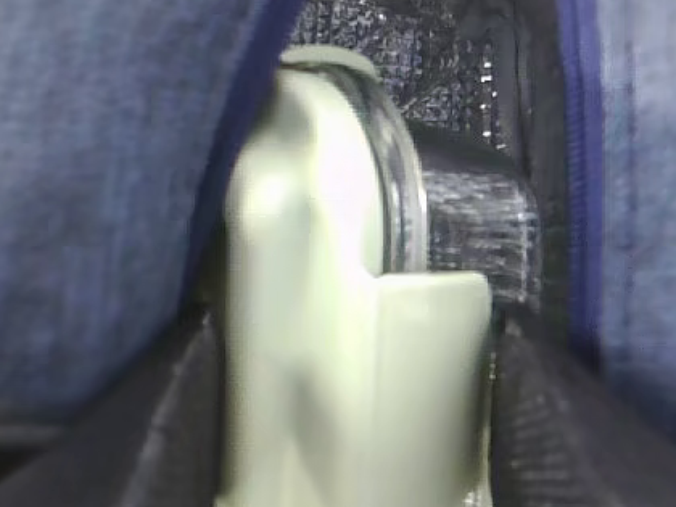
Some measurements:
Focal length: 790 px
Query: Say the depth of point (338, 155).
[1] 46mm
[2] 198mm
[3] 96mm
Result: [3]
Query: Guess how far point (61, 377) is from the lens.
[1] 201mm
[2] 396mm
[3] 102mm
[4] 778mm
Result: [3]
Query: Where along the depth axis is point (185, 387), counting from the camera?
[1] 196mm
[2] 402mm
[3] 823mm
[4] 96mm
Result: [4]
Query: Point (92, 374): more than 200mm from the lens or not?
[1] Yes
[2] No
Result: [2]
Query: Distance of point (2, 111) from the lens?
[1] 92mm
[2] 209mm
[3] 139mm
Result: [1]
Query: So how far away from us is point (139, 176) in this picture?
[1] 102mm
[2] 190mm
Result: [1]
Query: does point (557, 428) exceed 50mm in distance from the camera
[1] Yes
[2] No
Result: [1]
